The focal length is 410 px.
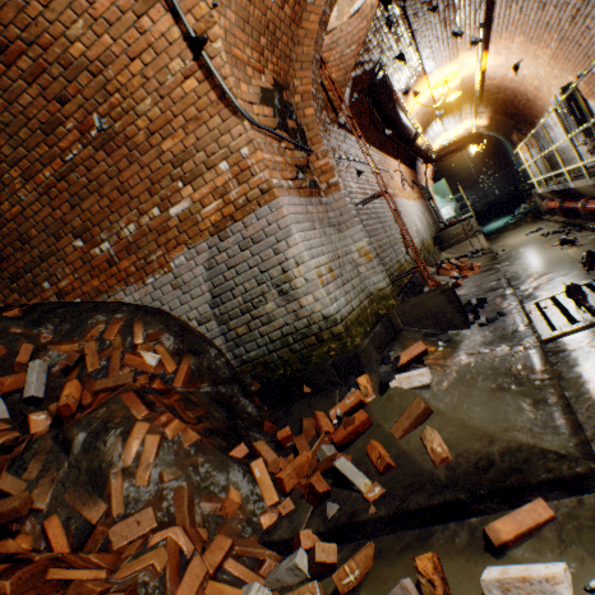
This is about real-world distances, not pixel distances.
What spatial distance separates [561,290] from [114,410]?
4.78 metres

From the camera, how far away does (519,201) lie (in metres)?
22.9

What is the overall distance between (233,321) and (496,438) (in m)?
2.65

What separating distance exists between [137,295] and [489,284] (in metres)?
5.17

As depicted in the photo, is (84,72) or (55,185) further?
(55,185)

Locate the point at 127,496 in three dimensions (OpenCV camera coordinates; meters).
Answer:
(-1.04, 1.22, 2.72)

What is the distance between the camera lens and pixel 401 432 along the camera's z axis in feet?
9.49

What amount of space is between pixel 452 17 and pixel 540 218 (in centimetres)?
729

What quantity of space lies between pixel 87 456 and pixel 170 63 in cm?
317

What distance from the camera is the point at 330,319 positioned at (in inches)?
150

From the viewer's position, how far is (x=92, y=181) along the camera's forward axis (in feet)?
14.3

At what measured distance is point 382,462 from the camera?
269 centimetres

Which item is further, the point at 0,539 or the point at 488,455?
the point at 0,539

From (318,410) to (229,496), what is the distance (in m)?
1.12

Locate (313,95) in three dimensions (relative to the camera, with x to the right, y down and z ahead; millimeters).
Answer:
(202, -2440, 4733)

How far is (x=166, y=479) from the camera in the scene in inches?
112

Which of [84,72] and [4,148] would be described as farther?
[4,148]

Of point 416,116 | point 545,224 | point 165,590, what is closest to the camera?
point 165,590

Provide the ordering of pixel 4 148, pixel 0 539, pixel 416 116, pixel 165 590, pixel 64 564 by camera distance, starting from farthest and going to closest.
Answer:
pixel 416 116 > pixel 4 148 > pixel 0 539 > pixel 64 564 > pixel 165 590

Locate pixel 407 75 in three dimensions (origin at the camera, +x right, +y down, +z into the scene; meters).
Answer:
(2.58, -5.16, 8.96)

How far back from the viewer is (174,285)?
4415mm

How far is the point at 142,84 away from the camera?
12.1 feet

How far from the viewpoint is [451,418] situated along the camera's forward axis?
278 cm
